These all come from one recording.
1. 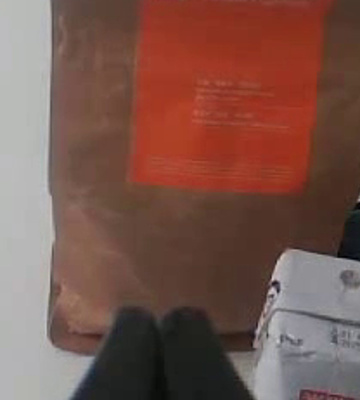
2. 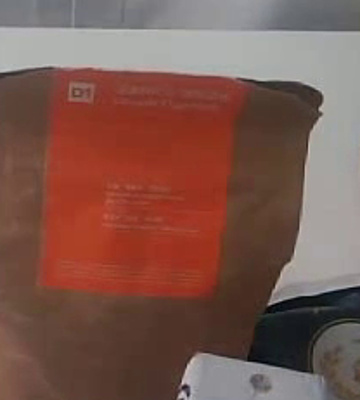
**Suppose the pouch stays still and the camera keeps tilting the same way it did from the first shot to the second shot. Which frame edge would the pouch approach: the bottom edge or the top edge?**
the bottom edge

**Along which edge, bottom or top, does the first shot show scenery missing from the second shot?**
bottom

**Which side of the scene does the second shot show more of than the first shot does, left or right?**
right

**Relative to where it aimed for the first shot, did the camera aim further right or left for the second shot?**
right

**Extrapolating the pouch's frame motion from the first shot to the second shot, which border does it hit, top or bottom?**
bottom

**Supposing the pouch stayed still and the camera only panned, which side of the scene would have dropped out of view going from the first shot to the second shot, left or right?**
left

